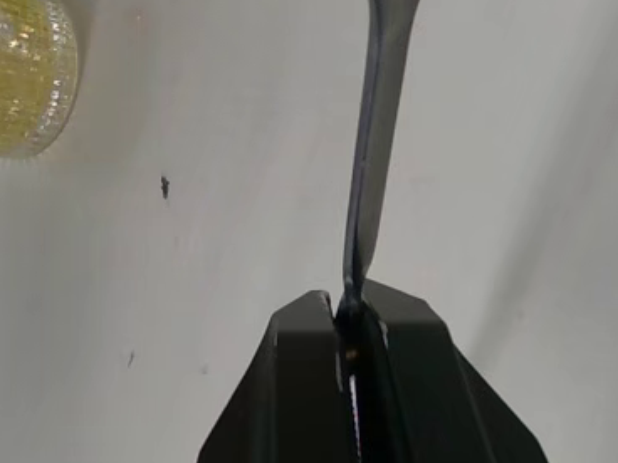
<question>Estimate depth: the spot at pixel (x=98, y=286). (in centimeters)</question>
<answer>23.4 cm</answer>
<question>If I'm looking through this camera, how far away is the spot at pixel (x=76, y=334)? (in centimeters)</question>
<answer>23.8 cm</answer>
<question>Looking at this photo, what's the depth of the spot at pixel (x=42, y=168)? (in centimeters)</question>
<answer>25.0 cm</answer>
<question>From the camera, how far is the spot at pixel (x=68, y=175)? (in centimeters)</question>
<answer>24.3 cm</answer>
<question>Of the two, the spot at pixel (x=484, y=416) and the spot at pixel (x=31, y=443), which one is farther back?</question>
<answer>the spot at pixel (x=31, y=443)</answer>
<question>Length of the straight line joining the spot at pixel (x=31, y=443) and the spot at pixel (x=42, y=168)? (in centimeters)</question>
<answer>10.8 cm</answer>
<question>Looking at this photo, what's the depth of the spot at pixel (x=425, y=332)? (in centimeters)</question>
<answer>7.7 cm</answer>
